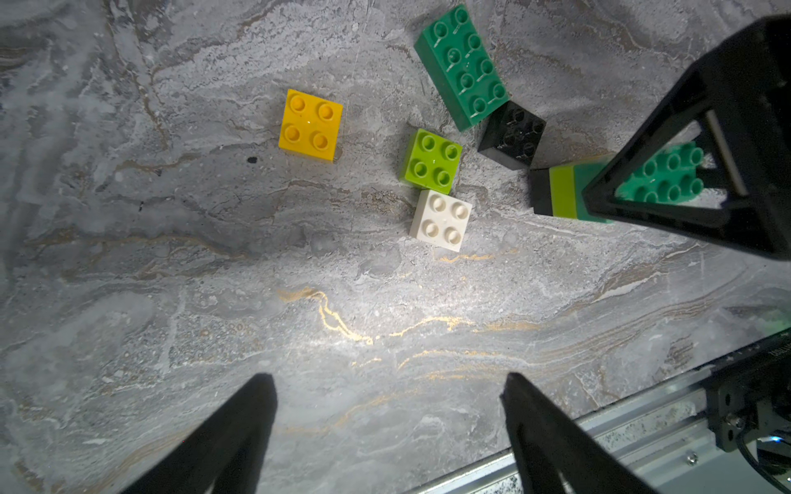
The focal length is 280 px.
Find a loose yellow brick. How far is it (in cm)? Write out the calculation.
Pixel: (311, 125)
Edges: (282, 120), (338, 130)
Apparent size = sqrt((338 - 282)**2 + (130 - 120)**2) = 57 px
Physical size ~ 3.2 cm
Depth = focal length * physical size / apparent size = 280 * 3.2 / 57 = 15.7 cm
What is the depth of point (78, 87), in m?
0.156
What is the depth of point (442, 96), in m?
0.193
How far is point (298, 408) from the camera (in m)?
0.196
